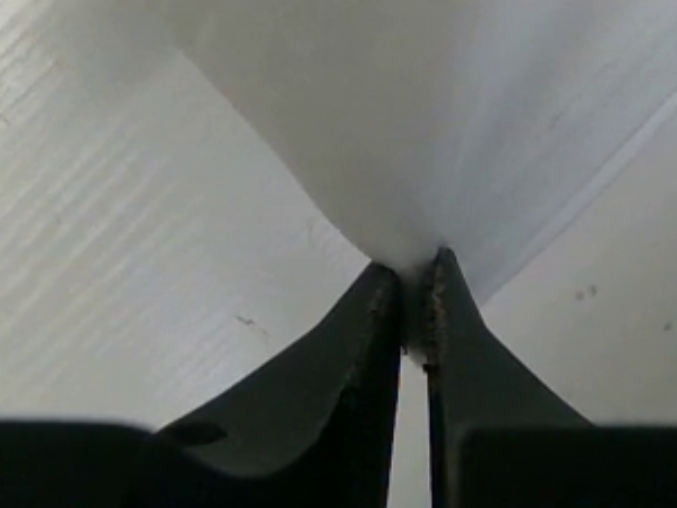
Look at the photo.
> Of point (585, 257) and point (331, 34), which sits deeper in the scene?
point (585, 257)
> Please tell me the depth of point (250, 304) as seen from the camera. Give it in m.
0.291 m
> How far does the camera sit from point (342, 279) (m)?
0.295 m
